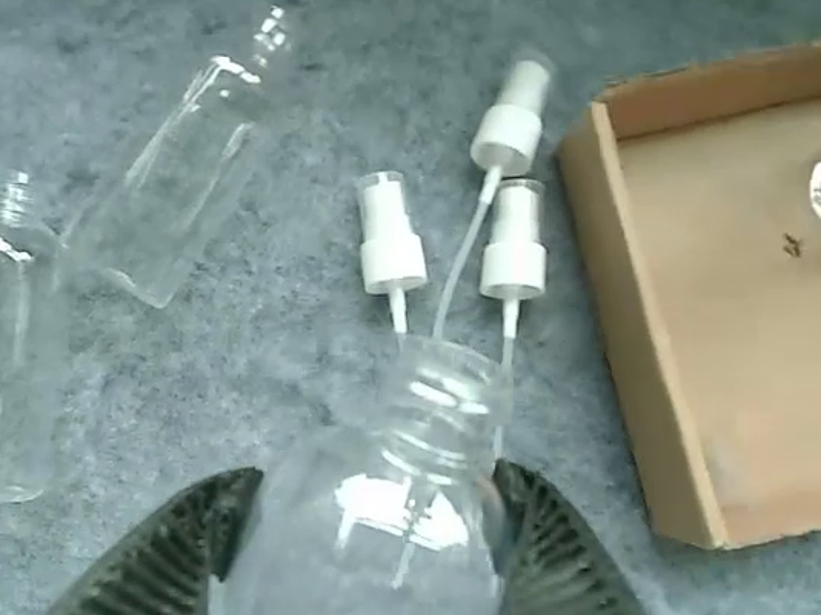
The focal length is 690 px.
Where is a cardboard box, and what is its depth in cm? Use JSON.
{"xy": [686, 163], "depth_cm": 27.4}
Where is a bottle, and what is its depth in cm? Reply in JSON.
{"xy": [146, 225], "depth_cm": 26.6}
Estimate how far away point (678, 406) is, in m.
0.221
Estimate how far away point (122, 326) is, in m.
0.261
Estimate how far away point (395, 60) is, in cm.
27.7
